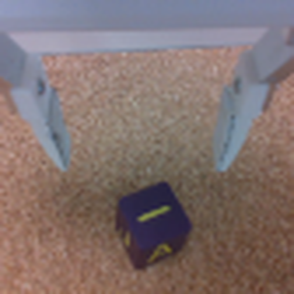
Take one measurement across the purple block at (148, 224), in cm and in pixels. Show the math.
Actual size ≈ 3.7 cm
Opposite edges: (124, 236), (181, 210)
Size in pixels = √((181 - 124)² + (236 - 210)²) = 63 px
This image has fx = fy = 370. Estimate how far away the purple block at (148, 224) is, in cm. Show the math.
Distance = focal length · actual size / size in pixels = 370 · 3.7 / 63 = 21.7 cm
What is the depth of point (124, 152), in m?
0.283
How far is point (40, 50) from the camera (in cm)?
31.1
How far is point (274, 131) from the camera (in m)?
0.311
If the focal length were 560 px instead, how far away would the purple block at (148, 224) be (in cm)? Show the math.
Distance = focal length · actual size / size in pixels = 560 · 3.7 / 63 = 32.9 cm
